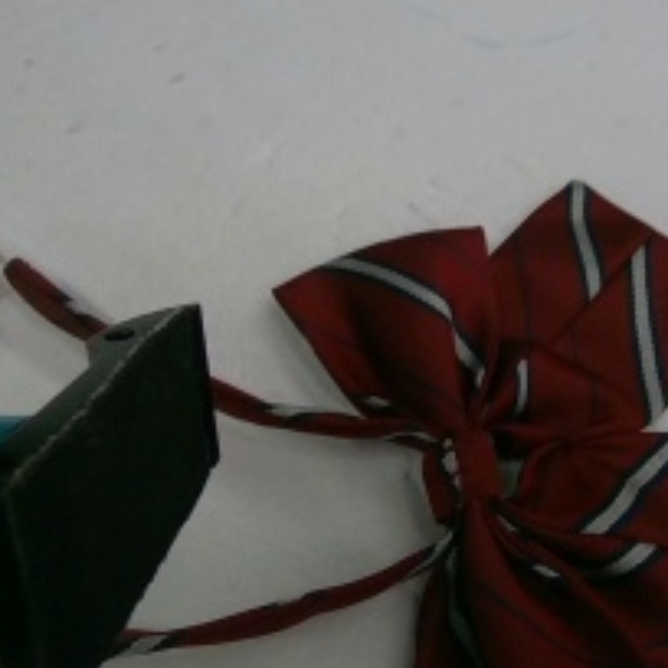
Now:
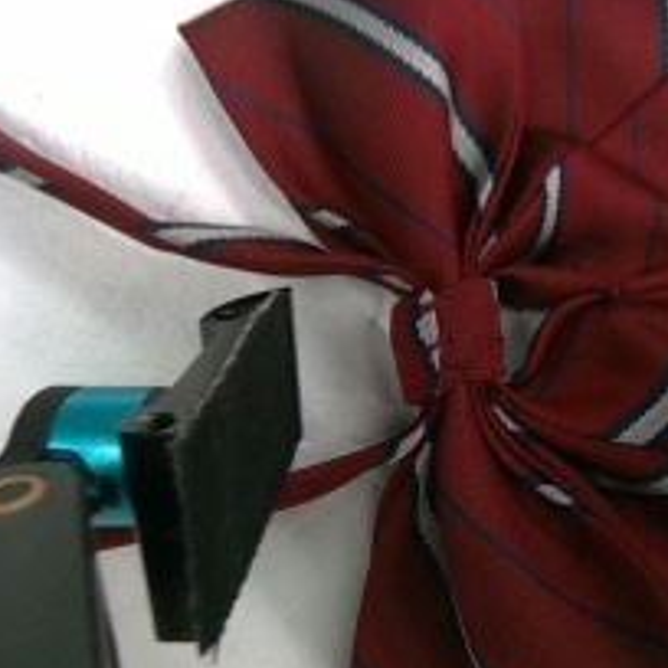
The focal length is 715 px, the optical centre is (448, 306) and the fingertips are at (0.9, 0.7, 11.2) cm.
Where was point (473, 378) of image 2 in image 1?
[483, 494]
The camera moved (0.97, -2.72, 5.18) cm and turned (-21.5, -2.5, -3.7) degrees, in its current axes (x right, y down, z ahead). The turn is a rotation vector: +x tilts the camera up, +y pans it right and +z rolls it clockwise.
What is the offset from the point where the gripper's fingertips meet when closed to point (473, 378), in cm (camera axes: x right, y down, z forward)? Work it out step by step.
Same point in image 1: (483, 494)
Lens distortion: small
With the camera's turn undone = (483, 494) rotated by (21.5, 2.5, 3.7) degrees = (510, 224)
Disparity in y = 224 − 378 = -154 px
Pixels from centre = 224 − 306 = -82 px
Depth = (focal length × move down − pixels from centre × move ahead) / disparity = (715 × (-2.72) − (-82) × 5.18) / (-154) = (-1944.8 − (-424.76)) / (-154) = -1520.04 / (-154) = 9.9 cm
Right of the camera = (x − centre x) × depth / focal length = (473 − 448) × 9.9 / 715 = 0.3 cm
Down from the camera = (y − centre y) × depth / focal length = (378 − 306) × 9.9 / 715 = 1.0 cm
From the fingertips = (right, down, depth) − fingertips = (0.3, 1.0, 9.9) − (0.9, 0.7, 11.2) = (-0.6, 0.3, -1.3) cm
Between the fingers? yes
